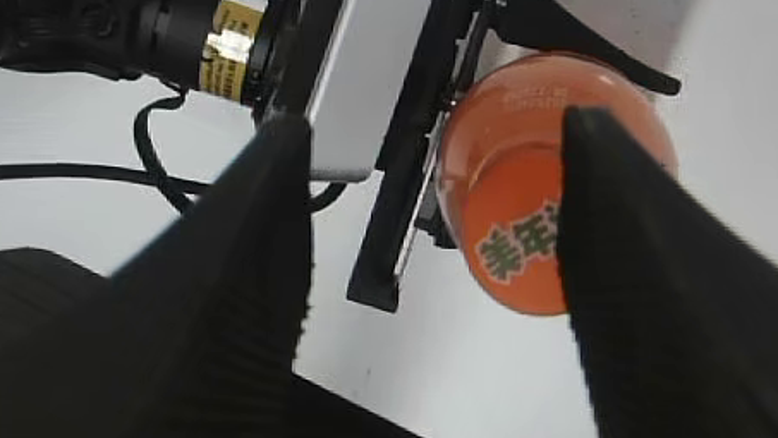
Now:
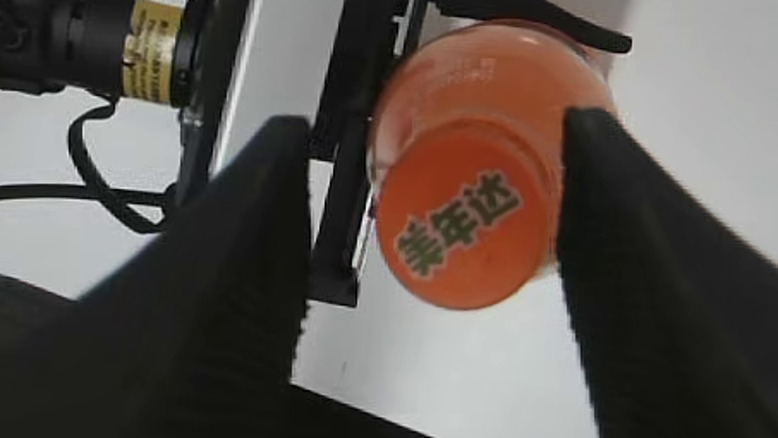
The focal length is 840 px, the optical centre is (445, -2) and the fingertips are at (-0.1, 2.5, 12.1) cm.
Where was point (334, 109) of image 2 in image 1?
[401, 121]
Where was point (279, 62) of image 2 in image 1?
[359, 73]
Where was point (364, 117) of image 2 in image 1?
[424, 131]
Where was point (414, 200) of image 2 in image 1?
[495, 210]
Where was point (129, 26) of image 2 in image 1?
[212, 24]
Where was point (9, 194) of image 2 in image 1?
[72, 173]
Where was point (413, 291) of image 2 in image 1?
[490, 293]
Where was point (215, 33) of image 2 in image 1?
[299, 39]
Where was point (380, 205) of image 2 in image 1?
[448, 213]
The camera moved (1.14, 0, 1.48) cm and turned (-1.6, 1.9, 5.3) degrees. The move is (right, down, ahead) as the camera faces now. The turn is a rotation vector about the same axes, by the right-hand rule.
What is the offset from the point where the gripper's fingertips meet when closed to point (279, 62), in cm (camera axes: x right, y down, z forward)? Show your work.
Same point in image 1: (359, 73)
Lens distortion: small
With the camera's turn undone = (359, 73) rotated by (1.6, -1.9, -5.3) degrees = (337, 59)
Parallax in x = 337 - 279 = 58 px
Pixels from centre = 337 - 445 = -108 px
Depth = (focal length × move right - pixels from centre × move ahead) / parallax = (840 × 1.14 - (-108) × 1.48) / 58 = (957.6 - (-159.84)) / 58 = 1117.44 / 58 = 19.3 cm
Right of the camera = (x - centre x) × depth / focal length = (279 - 445) × 19.3 / 840 = -3.8 cm
Down from the camera = (y - centre y) × depth / focal length = (62 - (-2)) × 19.3 / 840 = 1.5 cm
From the fingertips = (right, down, depth) - fingertips = (-3.8, 1.5, 19.3) - (-0.1, 2.5, 12.1) = (-3.7, -1.0, 7.2) cm
Would the fingertips close on that exact spot? no
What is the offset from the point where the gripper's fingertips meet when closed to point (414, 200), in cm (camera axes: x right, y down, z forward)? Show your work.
Same point in image 1: (495, 210)
Lens distortion: small
With the camera's turn undone = (495, 210) rotated by (1.6, -1.9, -5.3) degrees = (485, 181)
Parallax in x = 485 - 414 = 71 px
Pixels from centre = 485 - 445 = 40 px
Depth = (focal length × move right - pixels from centre × move ahead) / parallax = (840 × 1.14 - 40 × 1.48) / 71 = (957.6 - 59.2) / 71 = 898.4 / 71 = 12.7 cm
Right of the camera = (x - centre x) × depth / focal length = (414 - 445) × 12.7 / 840 = -0.5 cm
Down from the camera = (y - centre y) × depth / focal length = (200 - (-2)) × 12.7 / 840 = 3.1 cm
From the fingertips = (right, down, depth) - fingertips = (-0.5, 3.1, 12.7) - (-0.1, 2.5, 12.1) = (-0.4, 0.6, 0.6) cm
Would the fingertips close on that exact spot? yes
